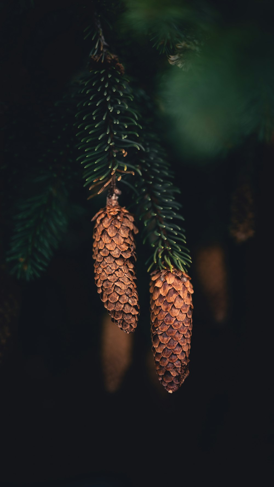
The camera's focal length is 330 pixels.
Range to the pine cone at <116, 264>?
A: 83 mm B: 141 mm C: 241 mm
Answer:
C
I'm curious how wide the pine cone at <116, 264> is. (Unit: millimetres) No need to be exact.
Answer:
30 mm
dist the blurred pine cone in background at <114, 354> to the pine cone at <116, 264>?
A: 164 mm B: 338 mm
Answer:
A
Give an estimate of the overall length of the pine cone at <116, 264>.
A: 12 mm B: 94 mm C: 23 mm D: 47 mm
Answer:
B
What's the depth of the conifer branch at <105, 119> in this frame?
A: 251 mm B: 523 mm
Answer:
A
How much is the width of the blurred pine cone in background at <114, 354>?
A: 34 mm B: 19 mm
Answer:
A
